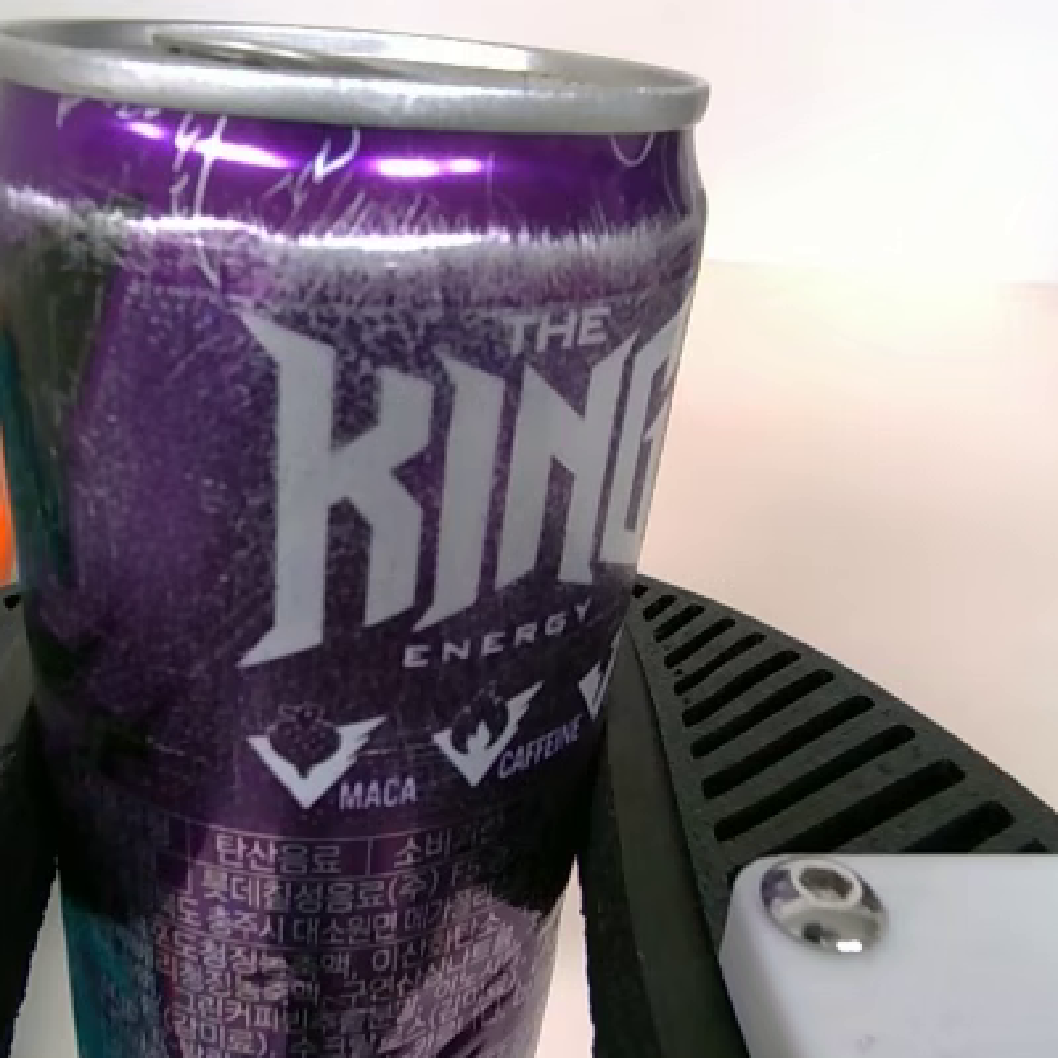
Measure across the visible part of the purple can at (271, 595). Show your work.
True size ≈ 5.1 cm
Opposite edges: (26, 591), (624, 603)
Apparent size = √((624 − 26)² + (603 − 591)²) = 598 px
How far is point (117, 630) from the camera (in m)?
0.08
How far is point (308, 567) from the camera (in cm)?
7.2
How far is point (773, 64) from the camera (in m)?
0.39
